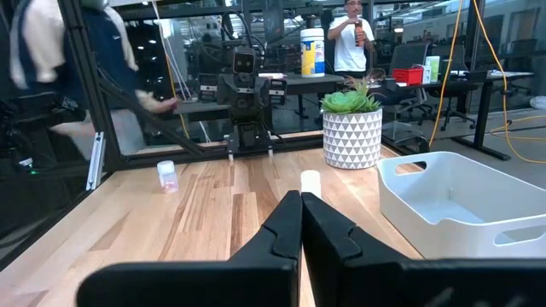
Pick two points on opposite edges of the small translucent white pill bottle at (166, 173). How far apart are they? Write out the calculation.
Real size ≈ 6.9 cm
Edges: (164, 161), (171, 192)
Size in pixels = √((171 - 164)² + (192 - 161)²) = 32 px
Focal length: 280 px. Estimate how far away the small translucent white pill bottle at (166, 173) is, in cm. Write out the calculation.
Depth = focal length × real size / size in pixels = 280 × 6.9 / 32 = 60.4 cm
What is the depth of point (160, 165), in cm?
57.8
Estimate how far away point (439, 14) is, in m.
3.472
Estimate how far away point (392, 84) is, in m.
2.908
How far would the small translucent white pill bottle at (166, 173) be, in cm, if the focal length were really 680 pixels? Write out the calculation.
Depth = focal length × real size / size in pixels = 680 × 6.9 / 32 = 146.6 cm
